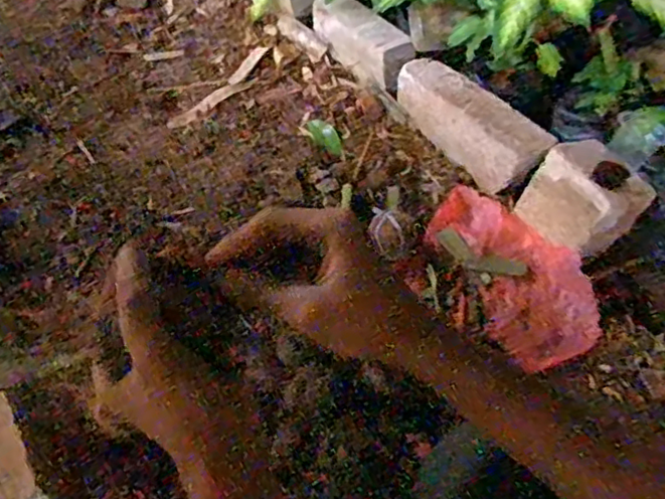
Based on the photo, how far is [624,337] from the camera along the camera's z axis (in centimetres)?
91.8

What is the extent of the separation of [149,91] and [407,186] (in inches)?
26.54

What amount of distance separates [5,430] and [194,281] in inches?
13.35

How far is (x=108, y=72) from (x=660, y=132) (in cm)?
117.2

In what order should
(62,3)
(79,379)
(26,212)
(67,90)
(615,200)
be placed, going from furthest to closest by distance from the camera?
(62,3), (67,90), (26,212), (615,200), (79,379)

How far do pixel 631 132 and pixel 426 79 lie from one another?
36.0cm

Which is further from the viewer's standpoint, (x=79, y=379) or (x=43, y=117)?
(x=43, y=117)

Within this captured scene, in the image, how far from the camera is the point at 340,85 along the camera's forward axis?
1272mm

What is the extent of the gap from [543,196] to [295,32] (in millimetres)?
691

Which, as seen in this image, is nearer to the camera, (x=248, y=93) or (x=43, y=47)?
(x=248, y=93)

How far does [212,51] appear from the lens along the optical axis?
4.810 ft

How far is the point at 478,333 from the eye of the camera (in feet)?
3.080

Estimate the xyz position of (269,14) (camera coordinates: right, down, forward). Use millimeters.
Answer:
(-153, -566, 1466)

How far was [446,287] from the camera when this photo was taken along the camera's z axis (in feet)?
3.157

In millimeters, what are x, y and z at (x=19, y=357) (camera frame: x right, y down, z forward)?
(-417, 144, 808)

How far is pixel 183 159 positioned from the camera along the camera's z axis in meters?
1.247

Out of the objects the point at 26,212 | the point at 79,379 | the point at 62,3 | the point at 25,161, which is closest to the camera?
the point at 79,379

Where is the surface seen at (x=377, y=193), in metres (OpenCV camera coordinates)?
(0.082, -0.103, 1.135)

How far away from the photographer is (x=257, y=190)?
116.9 centimetres

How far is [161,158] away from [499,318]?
0.732 meters

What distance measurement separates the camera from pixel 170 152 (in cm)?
125.9

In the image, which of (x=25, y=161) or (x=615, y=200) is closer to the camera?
(x=615, y=200)

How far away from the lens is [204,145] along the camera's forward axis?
126.8 cm
